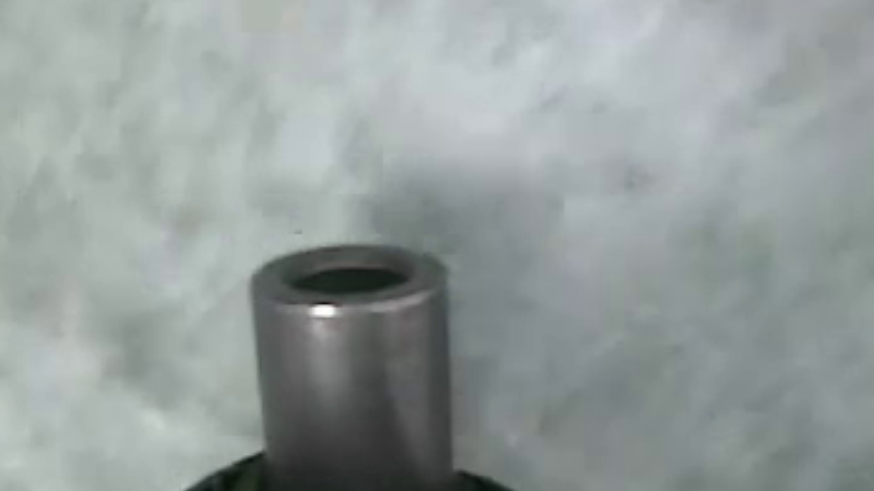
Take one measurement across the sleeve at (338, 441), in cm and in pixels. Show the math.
Real span ≈ 1.8 cm
Edge pixels: (266, 445), (452, 435)
Span in pixels = √((452 - 266)² + (445 - 435)²) = 186 px
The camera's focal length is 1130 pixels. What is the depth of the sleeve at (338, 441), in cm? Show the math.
Distance = focal length · real span / span in pixels = 1130 · 1.8 / 186 = 10.9 cm
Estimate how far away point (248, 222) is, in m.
0.121
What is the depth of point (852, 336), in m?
0.131
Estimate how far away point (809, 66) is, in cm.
12.3
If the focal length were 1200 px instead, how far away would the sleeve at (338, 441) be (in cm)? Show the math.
Distance = focal length · real span / span in pixels = 1200 · 1.8 / 186 = 11.6 cm
